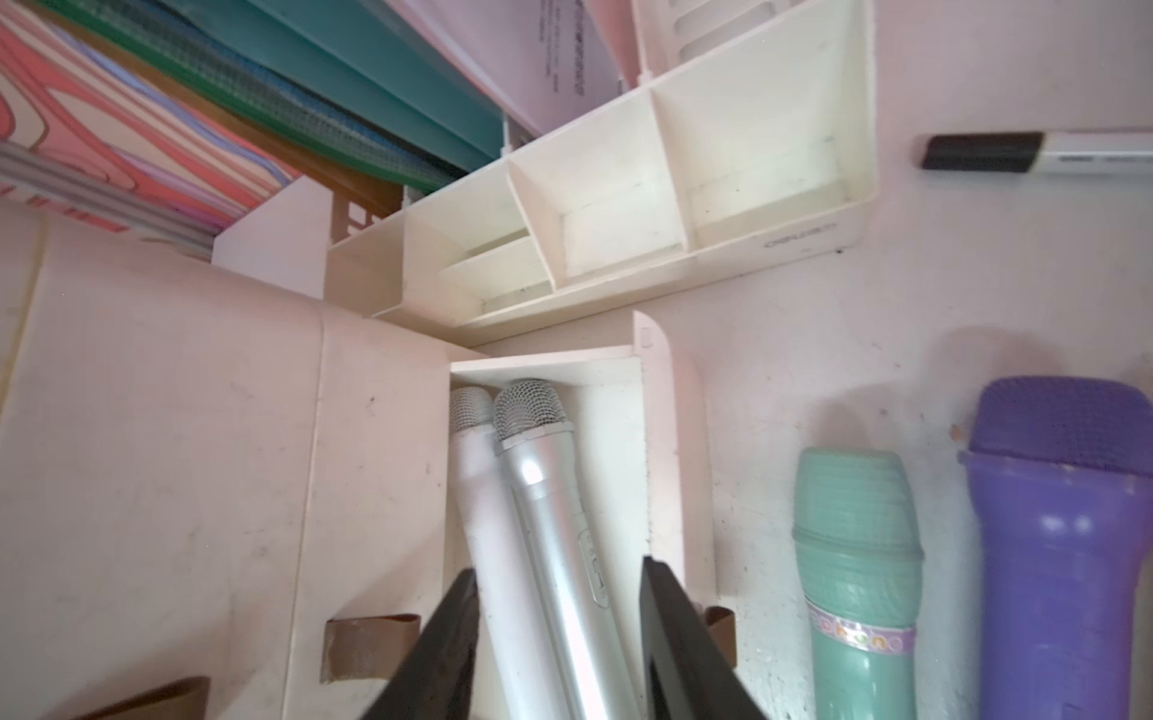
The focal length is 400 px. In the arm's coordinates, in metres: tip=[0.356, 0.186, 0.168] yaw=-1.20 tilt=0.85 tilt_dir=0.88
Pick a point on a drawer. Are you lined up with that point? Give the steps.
Drawer: pixel (661, 437)
Spot straight below the gripper: (657, 542)
Error right in the picture ≈ 0.004 m
Error up in the picture ≈ 0.039 m
Picture right, in the arm's axes = (cos(yaw), sin(yaw)) = (cos(-1.20), sin(-1.20)) = (0.362, -0.932)
Picture up, in the arm's axes = (-sin(yaw), cos(yaw)) = (0.932, 0.362)
Move = error right × picture right + error up × picture up = 0.004 × (0.362, -0.932) + 0.039 × (0.932, 0.362) = (0.038, 0.010) m
Target = tip + move = (0.356, 0.186) + (0.038, 0.010) = (0.394, 0.196) m
Length of the move = √(0.038² + 0.010²) = 0.039 m
Lined up (within 0.02 m)? 0.039 ≥ 0.02, so no
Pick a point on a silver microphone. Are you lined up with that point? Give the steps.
Silver microphone: pixel (549, 510)
Spot straight below the gripper: (657, 542)
Error right in the picture ≈ -0.070 m
Error up in the picture ≈ 0.006 m
Picture right, in the arm's axes = (cos(yaw), sin(yaw)) = (cos(-1.20), sin(-1.20)) = (0.362, -0.932)
Picture up, in the arm's axes = (-sin(yaw), cos(yaw)) = (0.932, 0.362)
Move = error right × picture right + error up × picture up = -0.070 × (0.362, -0.932) + 0.006 × (0.932, 0.362) = (-0.020, 0.067) m
Target = tip + move = (0.356, 0.186) + (-0.020, 0.067) = (0.336, 0.253) m
Length of the move = √((-0.020)² + 0.067²) = 0.070 m
Lined up (within 0.02 m)? 0.070 ≥ 0.02, so no
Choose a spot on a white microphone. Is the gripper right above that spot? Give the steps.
White microphone: pixel (480, 499)
Spot straight below the gripper: (657, 542)
Error right in the picture ≈ -0.113 m
Error up in the picture ≈ 0.010 m
Picture right, in the arm's axes = (cos(yaw), sin(yaw)) = (cos(-1.20), sin(-1.20)) = (0.362, -0.932)
Picture up, in the arm's axes = (-sin(yaw), cos(yaw)) = (0.932, 0.362)
Move = error right × picture right + error up × picture up = -0.113 × (0.362, -0.932) + 0.010 × (0.932, 0.362) = (-0.032, 0.109) m
Target = tip + move = (0.356, 0.186) + (-0.032, 0.109) = (0.324, 0.295) m
Length of the move = √((-0.032)² + 0.109²) = 0.114 m
Lined up (within 0.02 m)? 0.114 ≥ 0.02, so no
